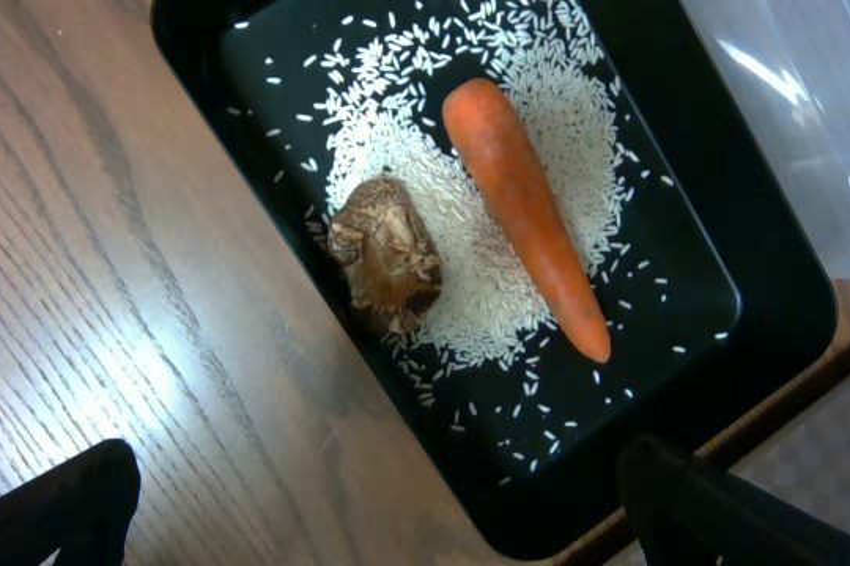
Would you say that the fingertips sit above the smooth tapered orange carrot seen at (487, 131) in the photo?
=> No.
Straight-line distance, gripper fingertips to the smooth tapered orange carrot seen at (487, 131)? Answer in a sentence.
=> Distance from the claw tips to the smooth tapered orange carrot seen at (487, 131) is estimated at 0.156 meters.
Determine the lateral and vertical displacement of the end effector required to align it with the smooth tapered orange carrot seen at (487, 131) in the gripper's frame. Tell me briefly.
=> Move the gripper 0.044 meters right and 0.036 meters up.
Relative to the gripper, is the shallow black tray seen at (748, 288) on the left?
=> No.
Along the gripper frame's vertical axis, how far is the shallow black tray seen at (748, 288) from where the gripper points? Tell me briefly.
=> It's 0.042 meters down in the gripper's frame.
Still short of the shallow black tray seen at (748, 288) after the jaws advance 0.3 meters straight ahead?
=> No.
